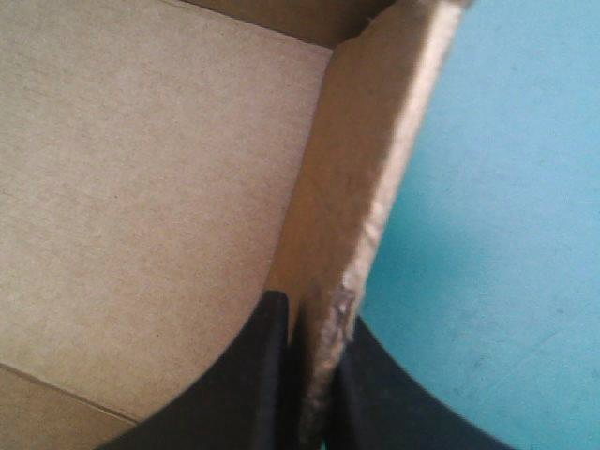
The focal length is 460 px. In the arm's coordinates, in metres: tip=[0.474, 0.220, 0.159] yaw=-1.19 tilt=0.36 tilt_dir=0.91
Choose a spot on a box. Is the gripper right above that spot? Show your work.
Box: pixel (201, 158)
Where the gripper would land: (304, 325)
Offset right in the image ≈ -0.055 m
Offset up in the image ≈ 0.046 m
Image right, in the arm's axes = (cos(yaw), sin(yaw)) = (cos(-1.19), sin(-1.19)) = (0.372, -0.928)
Image up, in the arm's axes = (-sin(yaw), cos(yaw)) = (0.928, 0.372)
Move = offset right * image right + offset up * image up = -0.055 * (0.372, -0.928) + 0.046 * (0.928, 0.372) = (0.022, 0.068) m
Goal = tip + move = (0.474, 0.220) + (0.022, 0.068) = (0.496, 0.288) m
Length of the move = sqrt(0.022^2 + 0.068^2) = 0.071 m
Lined up (within 0.02 m)? 0.071 >= 0.02, so no
